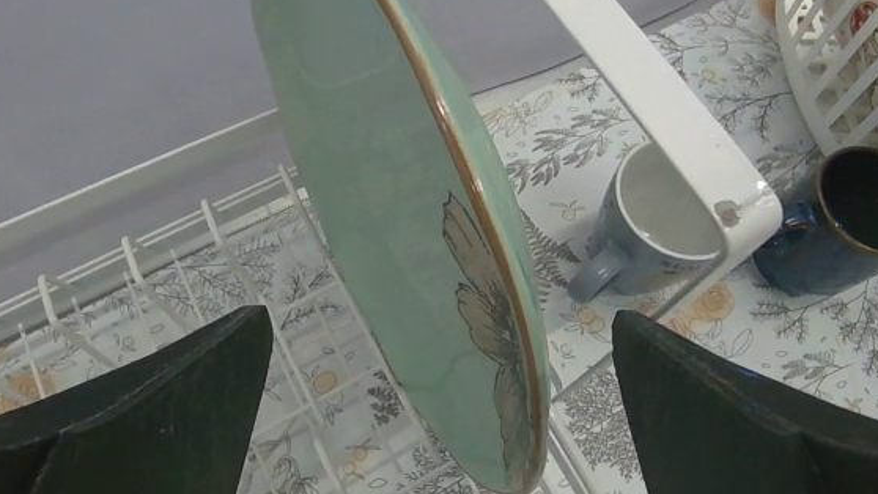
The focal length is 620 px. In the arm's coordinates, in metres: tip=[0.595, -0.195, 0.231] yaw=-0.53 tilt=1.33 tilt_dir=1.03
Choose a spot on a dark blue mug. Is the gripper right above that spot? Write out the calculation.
Dark blue mug: pixel (861, 214)
Spot straight below the gripper: (420, 447)
Error right in the picture ≈ 0.244 m
Error up in the picture ≈ 0.121 m
Picture right, in the arm's axes = (cos(yaw), sin(yaw)) = (cos(-0.53), sin(-0.53)) = (0.863, -0.506)
Picture up, in the arm's axes = (-sin(yaw), cos(yaw)) = (0.506, 0.863)
Move = error right × picture right + error up × picture up = 0.244 × (0.863, -0.506) + 0.121 × (0.506, 0.863) = (0.272, -0.019) m
New position = tip + move = (0.595, -0.195) + (0.272, -0.019) = (0.867, -0.214) m
Distance to move = √(0.272² + (-0.019)²) = 0.273 m
Lined up (within 0.02 m)? 0.273 ≥ 0.02, so no
